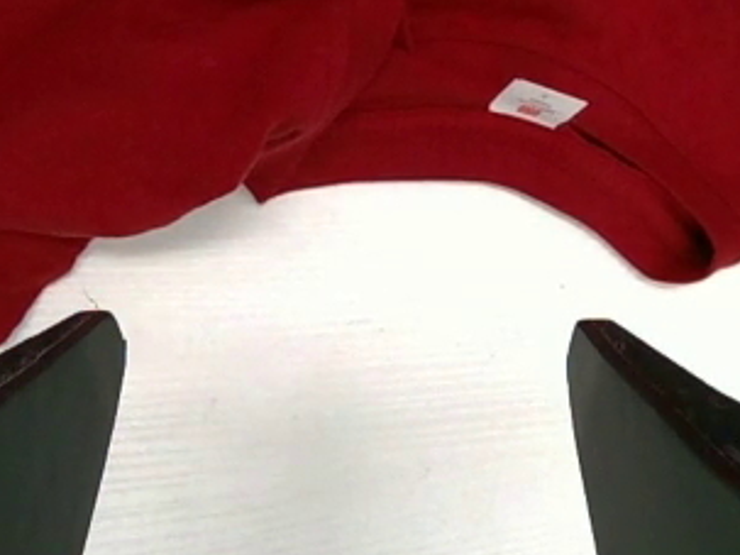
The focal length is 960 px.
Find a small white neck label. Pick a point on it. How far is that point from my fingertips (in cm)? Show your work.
Where the fingertips would meet: pixel (338, 334), depth ≈ 14.9 cm
Small white neck label: pixel (536, 103), depth ≈ 31.9 cm
Forward = object depth - fingertip depth = 31.9 - 14.9 = 17.0 cm
Right of the fingertips ≈ 5.9 cm
Down from the fingertips ≈ -5.7 cm
Total distance = √(forward² + right² + down²) = √(17.0² + 5.9² + (-5.7)²) = 18.9 cm
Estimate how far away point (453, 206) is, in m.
0.333
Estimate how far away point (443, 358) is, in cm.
34.0
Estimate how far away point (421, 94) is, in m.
0.309
